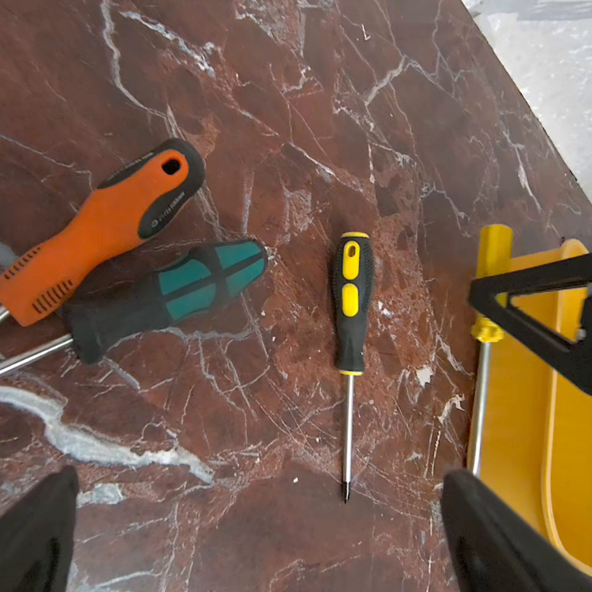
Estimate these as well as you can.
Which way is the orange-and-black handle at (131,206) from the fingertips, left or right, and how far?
left: 51 mm

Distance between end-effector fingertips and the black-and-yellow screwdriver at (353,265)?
176 mm

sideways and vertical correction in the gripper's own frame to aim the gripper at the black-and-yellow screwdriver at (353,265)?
right: 61 mm; down: 28 mm

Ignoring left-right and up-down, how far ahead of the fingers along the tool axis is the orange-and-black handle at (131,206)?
97 mm

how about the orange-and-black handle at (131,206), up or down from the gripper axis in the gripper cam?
up

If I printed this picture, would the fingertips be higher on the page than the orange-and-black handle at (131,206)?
no

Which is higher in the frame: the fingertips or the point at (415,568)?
the fingertips

